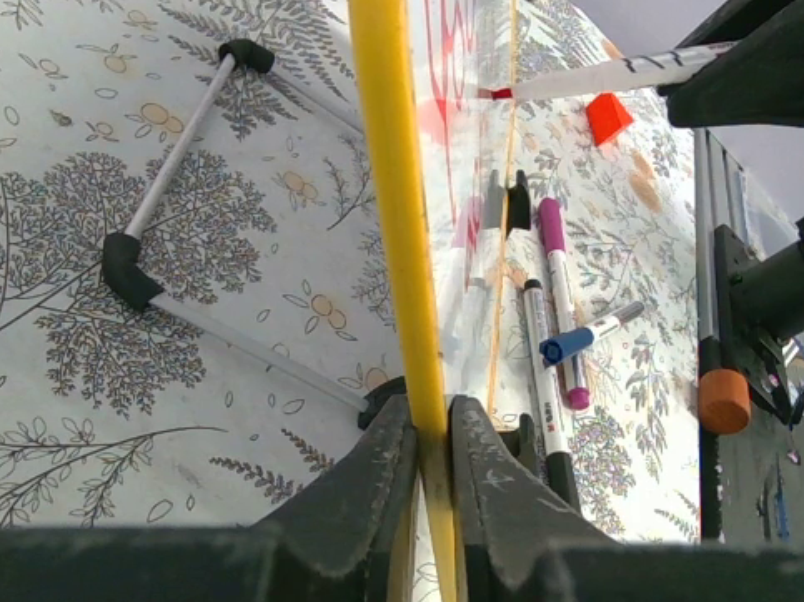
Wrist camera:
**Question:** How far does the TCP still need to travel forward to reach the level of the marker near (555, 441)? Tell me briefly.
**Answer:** About 83 mm along the axis.

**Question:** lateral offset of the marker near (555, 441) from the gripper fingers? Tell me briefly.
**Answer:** Just about 52 mm to the right.

